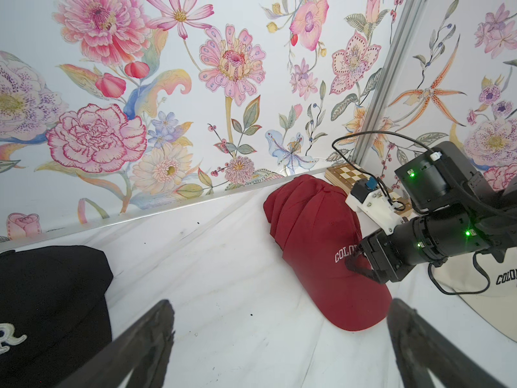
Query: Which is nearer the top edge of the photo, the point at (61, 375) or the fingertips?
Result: The fingertips.
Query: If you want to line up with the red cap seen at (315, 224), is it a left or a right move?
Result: Right.
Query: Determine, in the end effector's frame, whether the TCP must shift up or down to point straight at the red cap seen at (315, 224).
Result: Down.
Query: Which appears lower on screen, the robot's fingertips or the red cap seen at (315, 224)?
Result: The robot's fingertips.
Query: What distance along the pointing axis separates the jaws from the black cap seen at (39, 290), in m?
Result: 0.130 m.
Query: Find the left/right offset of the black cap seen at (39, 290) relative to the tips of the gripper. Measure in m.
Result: Left: 0.307 m.
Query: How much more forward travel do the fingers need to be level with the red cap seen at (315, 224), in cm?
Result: 25.1 cm.
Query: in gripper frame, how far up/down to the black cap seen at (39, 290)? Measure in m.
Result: Down: 0.144 m.
